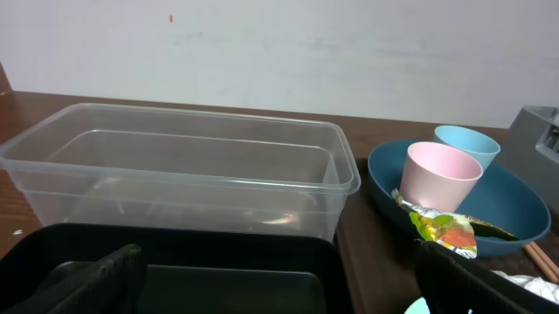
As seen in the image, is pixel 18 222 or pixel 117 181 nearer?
pixel 117 181

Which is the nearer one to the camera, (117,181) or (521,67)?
(117,181)

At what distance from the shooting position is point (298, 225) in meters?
0.270

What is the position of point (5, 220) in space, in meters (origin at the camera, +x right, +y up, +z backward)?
(-0.295, -0.067, -0.301)

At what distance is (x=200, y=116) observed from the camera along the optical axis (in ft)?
1.133

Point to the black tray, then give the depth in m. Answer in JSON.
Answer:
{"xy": [226, 261], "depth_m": 0.267}

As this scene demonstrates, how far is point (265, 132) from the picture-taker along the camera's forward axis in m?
0.353

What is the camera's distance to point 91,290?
69 mm

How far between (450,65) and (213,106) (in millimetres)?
489

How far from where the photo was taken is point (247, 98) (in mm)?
600

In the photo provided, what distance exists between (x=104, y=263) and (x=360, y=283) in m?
0.246

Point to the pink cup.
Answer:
(440,174)

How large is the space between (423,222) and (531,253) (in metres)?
0.176

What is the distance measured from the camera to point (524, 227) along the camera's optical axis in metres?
0.307

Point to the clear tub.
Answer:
[182,174]

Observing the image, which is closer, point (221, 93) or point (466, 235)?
point (466, 235)

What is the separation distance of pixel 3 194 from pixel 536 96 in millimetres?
924

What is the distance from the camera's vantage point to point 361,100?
60.2cm

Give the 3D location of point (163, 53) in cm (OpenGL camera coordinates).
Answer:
(-23.1, 20.5, -55.4)

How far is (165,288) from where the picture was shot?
24.9cm
